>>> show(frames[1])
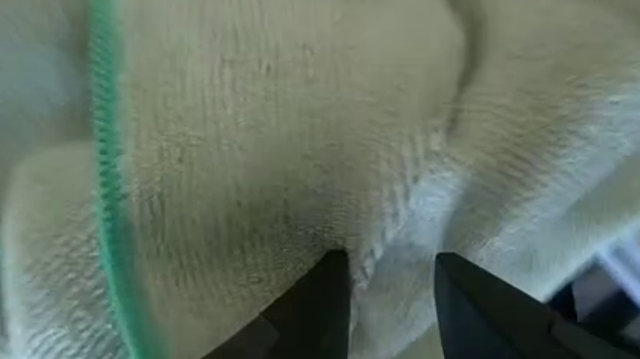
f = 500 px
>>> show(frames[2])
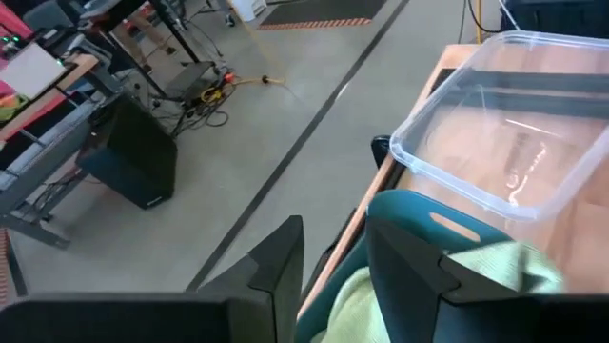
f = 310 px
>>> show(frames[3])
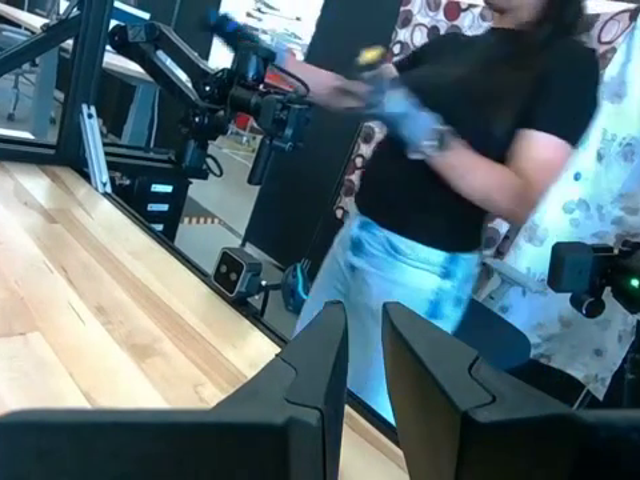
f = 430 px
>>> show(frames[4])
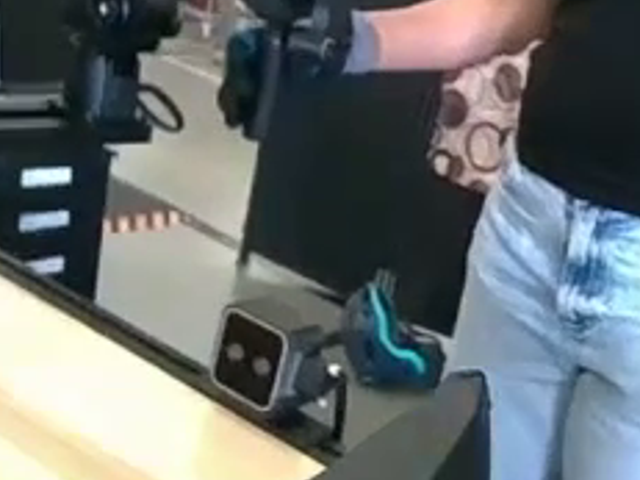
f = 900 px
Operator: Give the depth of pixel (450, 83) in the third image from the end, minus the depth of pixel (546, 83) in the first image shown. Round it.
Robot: 31 centimeters
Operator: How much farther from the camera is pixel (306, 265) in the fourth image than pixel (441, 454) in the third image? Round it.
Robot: 270 centimeters
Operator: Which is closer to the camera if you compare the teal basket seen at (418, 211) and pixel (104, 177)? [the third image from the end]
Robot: the teal basket seen at (418, 211)
